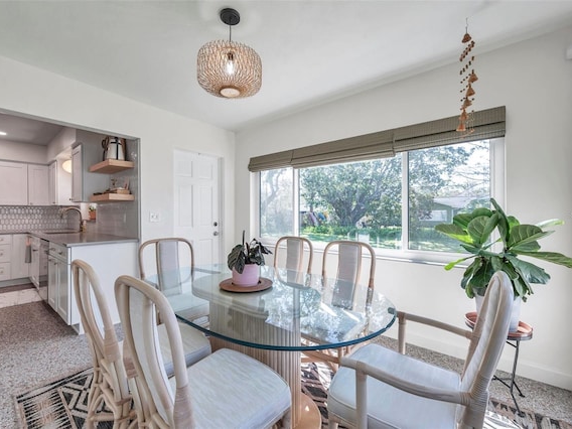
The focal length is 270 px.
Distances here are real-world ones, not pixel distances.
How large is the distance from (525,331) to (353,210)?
1.76 metres

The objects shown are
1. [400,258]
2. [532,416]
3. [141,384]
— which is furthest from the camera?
[400,258]

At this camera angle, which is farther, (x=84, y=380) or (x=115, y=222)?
(x=115, y=222)

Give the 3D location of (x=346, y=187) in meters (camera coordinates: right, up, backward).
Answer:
(0.72, 0.32, -3.20)

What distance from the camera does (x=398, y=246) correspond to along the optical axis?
2780 millimetres

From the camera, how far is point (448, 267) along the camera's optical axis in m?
2.01

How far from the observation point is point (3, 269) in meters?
4.33

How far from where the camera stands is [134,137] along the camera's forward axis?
313cm

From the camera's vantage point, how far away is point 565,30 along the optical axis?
1938 mm

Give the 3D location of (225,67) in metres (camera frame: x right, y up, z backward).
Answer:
(-0.38, 0.91, -1.66)

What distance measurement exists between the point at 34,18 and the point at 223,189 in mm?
2631

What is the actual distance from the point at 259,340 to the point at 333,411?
1.35 feet

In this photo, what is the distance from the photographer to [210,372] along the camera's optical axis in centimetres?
124

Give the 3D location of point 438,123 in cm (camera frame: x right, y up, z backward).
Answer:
(135, 81, -241)

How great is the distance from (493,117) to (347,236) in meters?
1.71

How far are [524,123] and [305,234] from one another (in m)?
2.36

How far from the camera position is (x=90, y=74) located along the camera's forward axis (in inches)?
98.0

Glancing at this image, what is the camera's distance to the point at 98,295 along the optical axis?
998 millimetres

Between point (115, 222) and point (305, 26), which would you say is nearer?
point (305, 26)

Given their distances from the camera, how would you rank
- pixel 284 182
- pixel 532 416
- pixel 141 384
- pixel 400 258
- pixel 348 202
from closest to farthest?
pixel 141 384, pixel 532 416, pixel 400 258, pixel 348 202, pixel 284 182

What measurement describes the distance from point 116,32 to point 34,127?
10.7 ft

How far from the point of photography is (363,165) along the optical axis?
307 cm

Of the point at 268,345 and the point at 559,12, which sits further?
the point at 559,12
